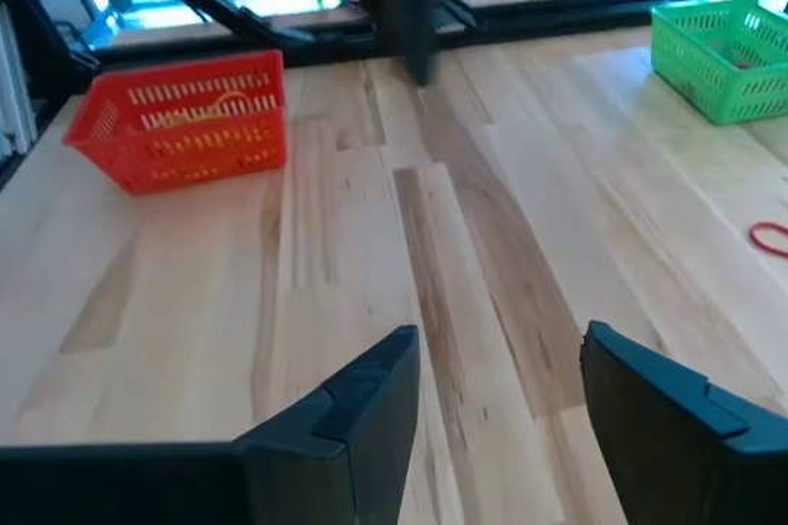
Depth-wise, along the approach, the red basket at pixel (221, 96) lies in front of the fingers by 0.36 meters.
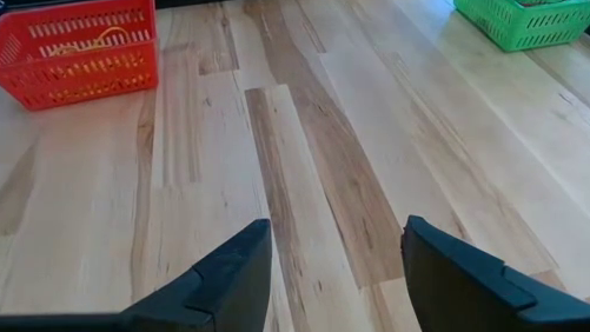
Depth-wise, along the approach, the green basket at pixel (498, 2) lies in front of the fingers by 0.35 meters.
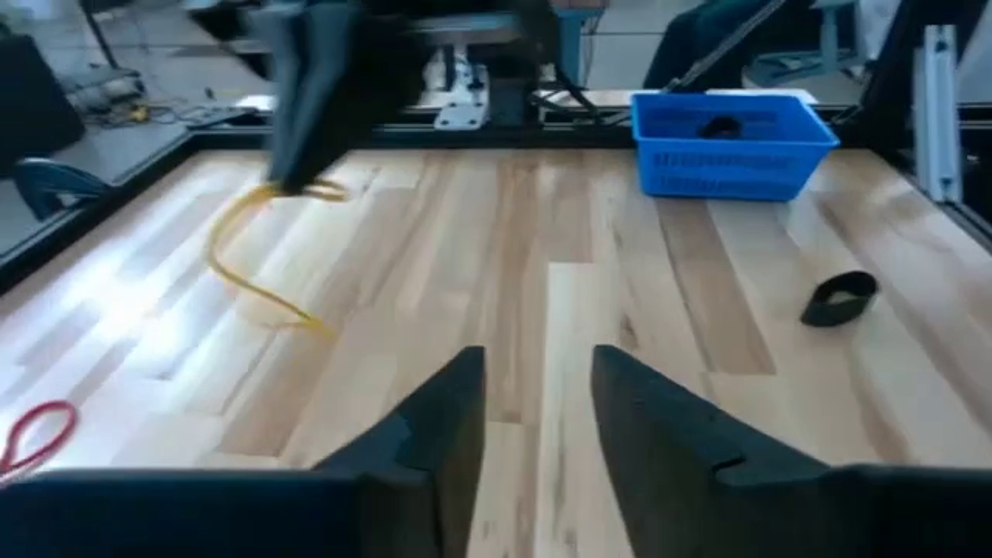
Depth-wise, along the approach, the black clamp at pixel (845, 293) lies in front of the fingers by 0.20 meters.
